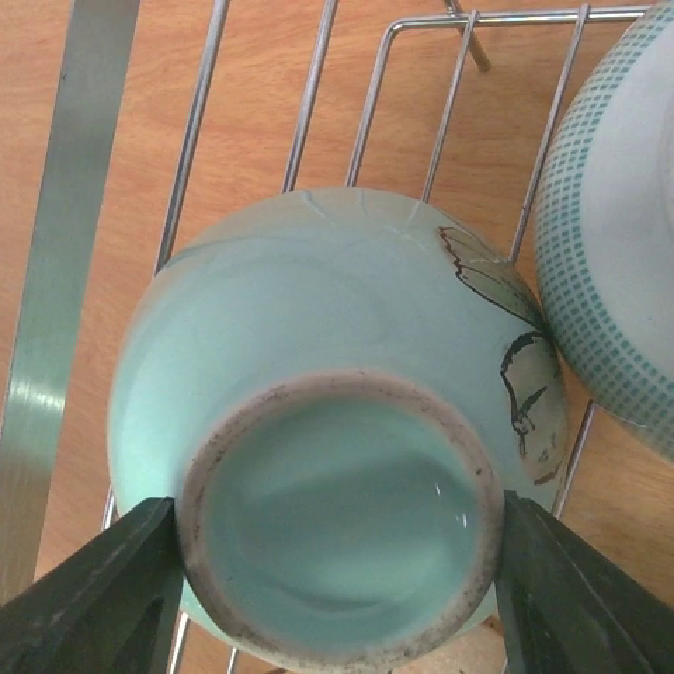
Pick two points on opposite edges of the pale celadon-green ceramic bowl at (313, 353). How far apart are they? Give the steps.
Actual size ≈ 7.7 cm
Edge pixels: (134, 321), (501, 516)
Size in pixels = √((501 − 134)² + (516 − 321)²) = 416 px
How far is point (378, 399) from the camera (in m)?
0.082
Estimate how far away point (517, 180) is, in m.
0.169
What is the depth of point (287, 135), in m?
0.226
